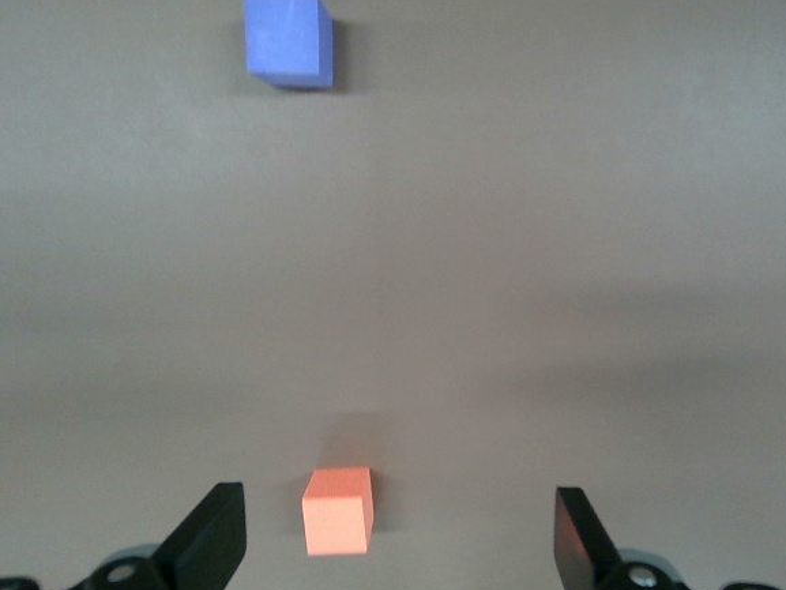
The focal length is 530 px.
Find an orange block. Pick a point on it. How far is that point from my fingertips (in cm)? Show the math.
Where the fingertips would meet: pixel (404, 496), depth ≈ 16.4 cm
Orange block: pixel (338, 510), depth ≈ 51.6 cm
Ahead = object depth - fingertip depth = 51.6 - 16.4 = 35.2 cm
Right of the fingertips ≈ -8.8 cm
Down from the fingertips ≈ 14.2 cm
Total distance = √(ahead² + right² + down²) = √(35.2² + (-8.8)² + 14.2²) = 39.0 cm
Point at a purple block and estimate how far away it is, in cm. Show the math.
Location: (286, 40)
Edges: (245, 40), (333, 40)
Size in pixels = 333 - 245 = 88 px
Physical size ≈ 7.1 cm
Distance from the camera = focal length × physical size / size in pixels = 530 × 7.1 / 88 = 42.8 cm
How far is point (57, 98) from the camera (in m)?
0.479
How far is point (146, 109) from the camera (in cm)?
48.2
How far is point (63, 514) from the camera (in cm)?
57.1
